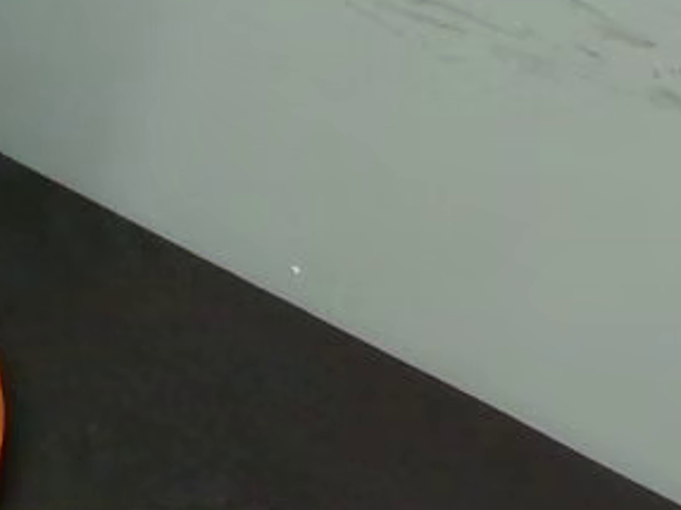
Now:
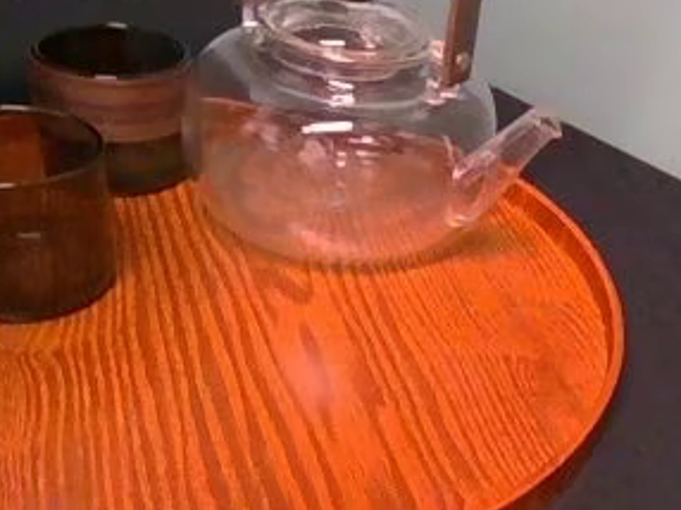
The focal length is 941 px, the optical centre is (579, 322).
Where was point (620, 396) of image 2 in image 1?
out of view
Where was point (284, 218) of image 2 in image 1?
out of view
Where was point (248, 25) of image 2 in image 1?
out of view
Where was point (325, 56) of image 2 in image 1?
out of view
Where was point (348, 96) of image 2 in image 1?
out of view
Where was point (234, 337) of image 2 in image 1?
out of view
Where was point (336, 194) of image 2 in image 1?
out of view
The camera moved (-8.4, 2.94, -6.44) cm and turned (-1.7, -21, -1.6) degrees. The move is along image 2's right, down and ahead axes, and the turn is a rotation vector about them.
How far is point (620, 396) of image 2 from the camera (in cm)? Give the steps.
Match in image 1: out of view, so can't triangulate
Estimated depth ≈ 38.9 cm
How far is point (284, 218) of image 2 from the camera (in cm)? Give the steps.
Match in image 1: out of view, so can't triangulate
Estimated depth ≈ 39.7 cm
